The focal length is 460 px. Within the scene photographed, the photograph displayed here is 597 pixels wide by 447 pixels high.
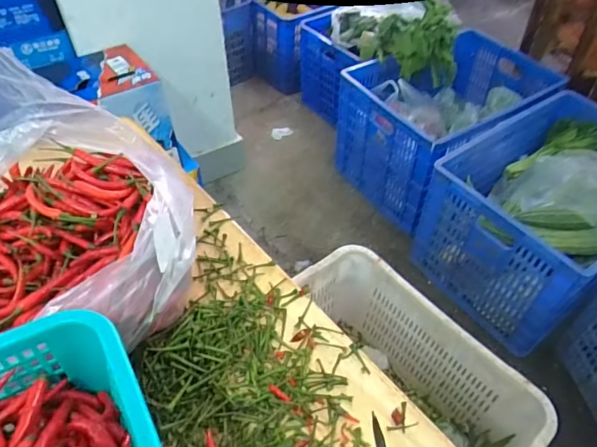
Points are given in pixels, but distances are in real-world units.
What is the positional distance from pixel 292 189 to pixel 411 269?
53.9 centimetres

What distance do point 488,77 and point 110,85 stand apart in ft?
4.601

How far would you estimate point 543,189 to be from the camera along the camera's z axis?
134.9 centimetres

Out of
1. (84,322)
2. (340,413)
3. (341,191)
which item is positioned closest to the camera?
(84,322)

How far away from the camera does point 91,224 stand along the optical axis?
1.672ft

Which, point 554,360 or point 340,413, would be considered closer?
point 340,413

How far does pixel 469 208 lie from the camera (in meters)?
1.215

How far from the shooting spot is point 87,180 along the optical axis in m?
0.528

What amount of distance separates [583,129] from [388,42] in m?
0.718

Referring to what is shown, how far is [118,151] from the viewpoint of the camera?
1.809 ft

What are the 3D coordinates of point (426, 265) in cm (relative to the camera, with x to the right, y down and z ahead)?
(42.1, 13.9, 150.0)

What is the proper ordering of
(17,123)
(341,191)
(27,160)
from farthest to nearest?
(341,191) → (27,160) → (17,123)

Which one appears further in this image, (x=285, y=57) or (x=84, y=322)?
(x=285, y=57)

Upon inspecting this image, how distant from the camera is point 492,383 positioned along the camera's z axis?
1005 mm

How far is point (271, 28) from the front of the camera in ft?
6.686

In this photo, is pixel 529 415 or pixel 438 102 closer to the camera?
pixel 529 415

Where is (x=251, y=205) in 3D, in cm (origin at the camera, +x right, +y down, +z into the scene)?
(-16.9, -6.4, 169.0)

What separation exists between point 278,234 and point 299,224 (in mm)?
91

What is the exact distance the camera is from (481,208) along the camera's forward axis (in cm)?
118.5

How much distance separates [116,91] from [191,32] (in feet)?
1.171

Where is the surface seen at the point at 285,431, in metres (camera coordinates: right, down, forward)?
(-0.012, 0.194, 0.431)

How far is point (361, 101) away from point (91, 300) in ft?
4.209

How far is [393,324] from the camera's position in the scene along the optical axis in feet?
3.943
